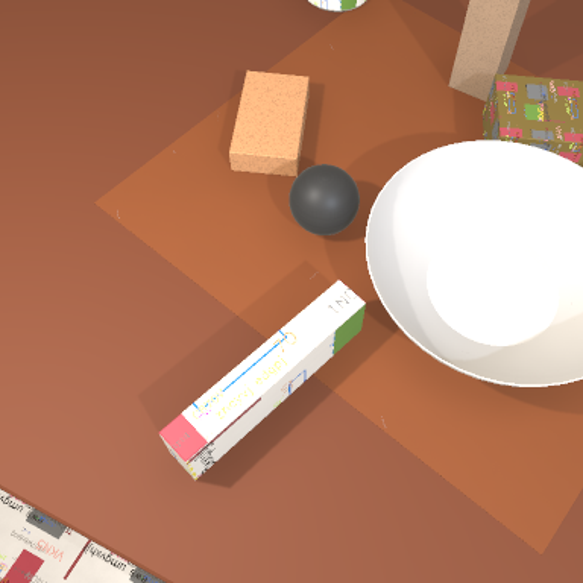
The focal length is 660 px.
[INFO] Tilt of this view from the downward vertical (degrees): 30
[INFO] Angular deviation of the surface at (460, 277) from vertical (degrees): 90
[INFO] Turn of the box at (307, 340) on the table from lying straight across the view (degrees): 43
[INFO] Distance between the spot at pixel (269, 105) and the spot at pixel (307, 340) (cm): 24
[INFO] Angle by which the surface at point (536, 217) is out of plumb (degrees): 54
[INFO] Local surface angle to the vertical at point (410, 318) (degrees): 47
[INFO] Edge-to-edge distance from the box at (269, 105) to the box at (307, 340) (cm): 13
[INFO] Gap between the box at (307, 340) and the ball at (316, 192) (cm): 6
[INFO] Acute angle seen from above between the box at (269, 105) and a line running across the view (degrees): 83
